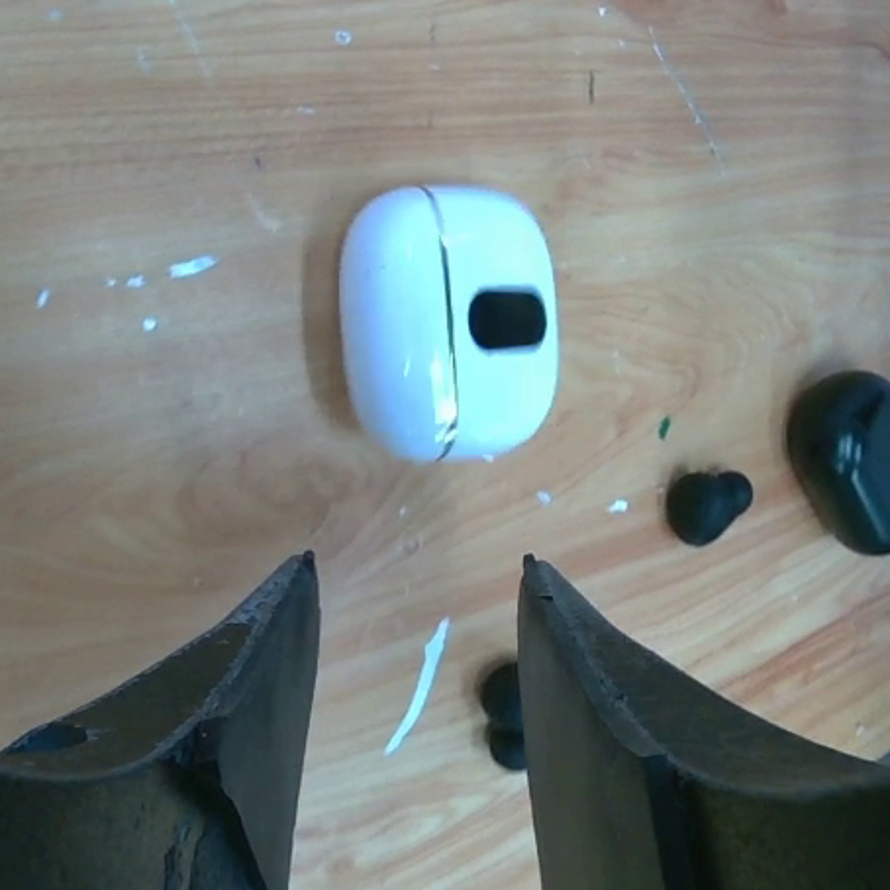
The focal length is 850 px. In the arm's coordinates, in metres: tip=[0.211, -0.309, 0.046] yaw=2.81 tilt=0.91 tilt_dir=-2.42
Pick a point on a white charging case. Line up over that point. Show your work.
White charging case: pixel (449, 279)
Going straight down, the gripper lands at: (327, 540)
Offset right in the picture ≈ 0.012 m
Offset up in the picture ≈ 0.053 m
Picture right, in the arm's axes = (cos(yaw), sin(yaw)) = (cos(2.81), sin(2.81)) = (-0.946, 0.326)
Picture up, in the arm's axes = (-sin(yaw), cos(yaw)) = (-0.326, -0.946)
Move = offset right * picture right + offset up * picture up = 0.012 * (-0.946, 0.326) + 0.053 * (-0.326, -0.946) = (-0.029, -0.046) m
Target = tip + move = (0.211, -0.309) + (-0.029, -0.046) = (0.182, -0.355) m
Length of the move = sqrt((-0.029)^2 + (-0.046)^2) = 0.054 m
Lined up to begin with (within 0.02 m)? 0.054 >= 0.02, so no
